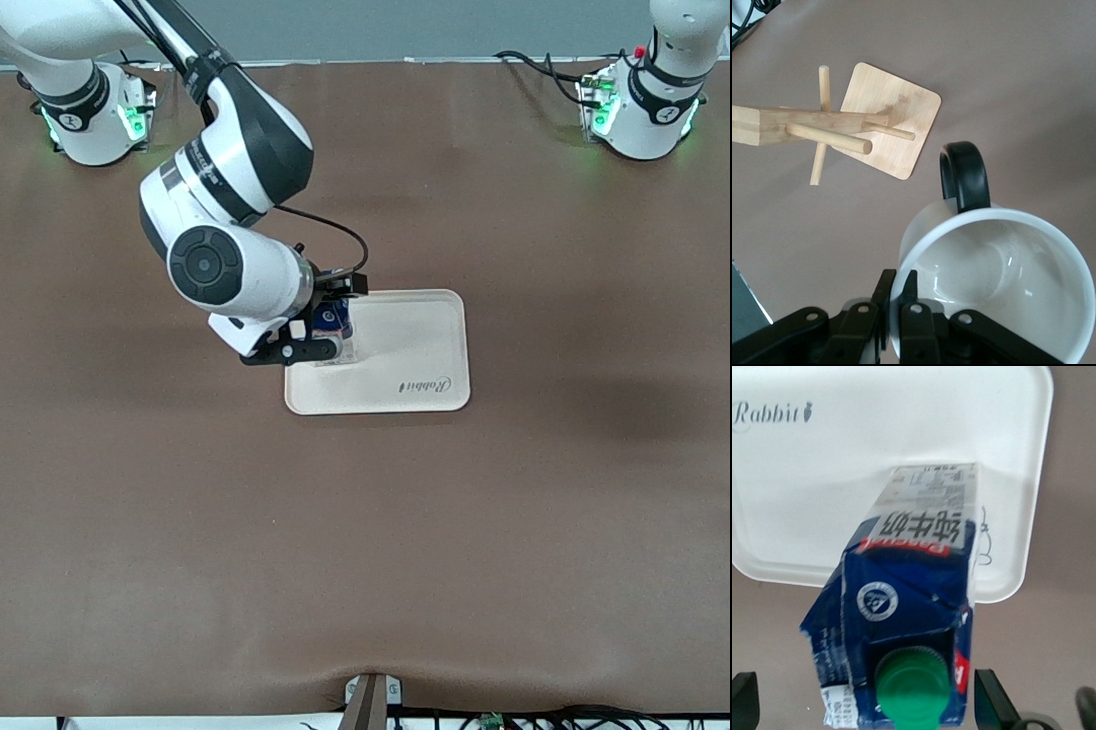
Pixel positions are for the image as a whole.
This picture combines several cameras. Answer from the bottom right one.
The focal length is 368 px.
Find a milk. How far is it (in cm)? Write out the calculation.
Pixel: (902, 626)
Endpoints: (821, 592), (968, 601)
Size in pixels = √((968 - 821)² + (601 - 592)²) = 147 px
Real size ≈ 6.4 cm
Depth = focal length × real size / size in pixels = 368 × 6.4 / 147 = 16.0 cm
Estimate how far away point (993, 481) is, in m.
0.304
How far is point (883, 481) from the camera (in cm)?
32.7
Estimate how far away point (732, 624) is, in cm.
46.5
